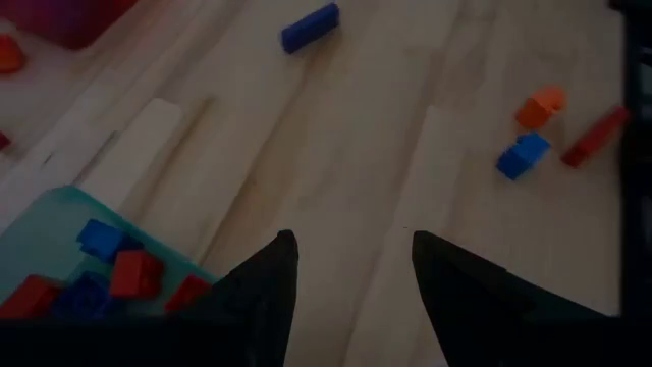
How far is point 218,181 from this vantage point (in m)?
0.305

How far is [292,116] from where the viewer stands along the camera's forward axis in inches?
13.28

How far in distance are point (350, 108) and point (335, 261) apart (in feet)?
0.523

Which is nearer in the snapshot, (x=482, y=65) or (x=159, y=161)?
(x=159, y=161)

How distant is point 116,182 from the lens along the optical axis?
0.989ft

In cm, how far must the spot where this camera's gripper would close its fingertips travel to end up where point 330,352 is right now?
17.6

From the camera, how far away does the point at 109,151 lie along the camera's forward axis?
315mm

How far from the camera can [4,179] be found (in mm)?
300

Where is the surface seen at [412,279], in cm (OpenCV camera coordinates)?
(7.0, 7.8, 27.3)

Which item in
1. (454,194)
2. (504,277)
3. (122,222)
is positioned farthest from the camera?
(454,194)

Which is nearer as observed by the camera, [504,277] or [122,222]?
[504,277]

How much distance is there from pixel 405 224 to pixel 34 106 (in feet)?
1.281

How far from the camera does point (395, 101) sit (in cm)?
34.9

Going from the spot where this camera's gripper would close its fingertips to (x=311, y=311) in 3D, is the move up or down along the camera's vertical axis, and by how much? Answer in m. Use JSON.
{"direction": "down", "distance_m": 0.080}

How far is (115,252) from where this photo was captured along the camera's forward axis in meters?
0.245

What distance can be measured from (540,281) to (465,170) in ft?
0.376

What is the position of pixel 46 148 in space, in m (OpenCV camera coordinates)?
(-0.272, -0.037, 0.315)

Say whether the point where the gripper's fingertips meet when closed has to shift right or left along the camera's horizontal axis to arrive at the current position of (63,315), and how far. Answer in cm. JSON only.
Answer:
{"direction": "left", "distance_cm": 3.8}

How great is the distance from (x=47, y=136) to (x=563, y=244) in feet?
1.629

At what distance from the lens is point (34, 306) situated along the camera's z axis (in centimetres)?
22.7

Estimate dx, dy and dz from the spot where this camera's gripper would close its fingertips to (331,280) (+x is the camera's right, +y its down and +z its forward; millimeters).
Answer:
(-7, 59, 162)

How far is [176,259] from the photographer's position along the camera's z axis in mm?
268

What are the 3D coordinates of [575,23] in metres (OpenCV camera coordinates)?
(0.308, -0.203, 0.407)

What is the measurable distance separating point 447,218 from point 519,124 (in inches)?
5.45

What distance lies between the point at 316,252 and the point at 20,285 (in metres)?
0.214

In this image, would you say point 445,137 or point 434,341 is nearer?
point 434,341

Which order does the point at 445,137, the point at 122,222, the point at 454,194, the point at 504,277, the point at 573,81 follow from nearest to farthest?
the point at 504,277 → the point at 122,222 → the point at 454,194 → the point at 445,137 → the point at 573,81
